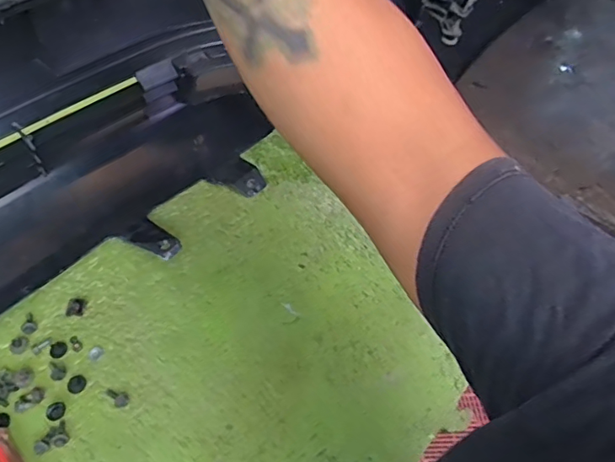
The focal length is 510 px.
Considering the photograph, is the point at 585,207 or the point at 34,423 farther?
the point at 585,207

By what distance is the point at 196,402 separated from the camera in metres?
0.536

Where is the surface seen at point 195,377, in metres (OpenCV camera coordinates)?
(-0.121, 0.158, 0.549)

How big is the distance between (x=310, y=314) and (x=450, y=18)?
1.443 ft

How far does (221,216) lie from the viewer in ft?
2.163

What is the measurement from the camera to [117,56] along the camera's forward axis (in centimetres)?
56.6

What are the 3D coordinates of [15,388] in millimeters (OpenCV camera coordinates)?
(-311, 168, 529)

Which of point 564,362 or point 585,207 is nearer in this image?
point 564,362

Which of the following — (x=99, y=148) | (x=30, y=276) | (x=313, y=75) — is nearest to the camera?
(x=313, y=75)

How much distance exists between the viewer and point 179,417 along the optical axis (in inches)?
20.76

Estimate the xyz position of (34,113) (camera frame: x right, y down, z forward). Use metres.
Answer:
(-0.297, -0.128, 0.534)

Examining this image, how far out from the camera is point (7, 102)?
515 mm

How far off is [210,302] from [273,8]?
1.296 feet

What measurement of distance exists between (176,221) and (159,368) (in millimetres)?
191

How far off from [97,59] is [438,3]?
17.50 inches

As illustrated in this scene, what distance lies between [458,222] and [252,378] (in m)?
0.357

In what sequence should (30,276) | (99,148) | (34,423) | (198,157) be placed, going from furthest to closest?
1. (198,157)
2. (99,148)
3. (30,276)
4. (34,423)

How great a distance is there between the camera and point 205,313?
0.585 meters

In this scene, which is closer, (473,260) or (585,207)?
(473,260)

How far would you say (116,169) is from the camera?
66.2 centimetres

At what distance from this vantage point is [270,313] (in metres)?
0.594

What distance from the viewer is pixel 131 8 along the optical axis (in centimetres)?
55.6

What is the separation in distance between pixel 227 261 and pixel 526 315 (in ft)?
1.401
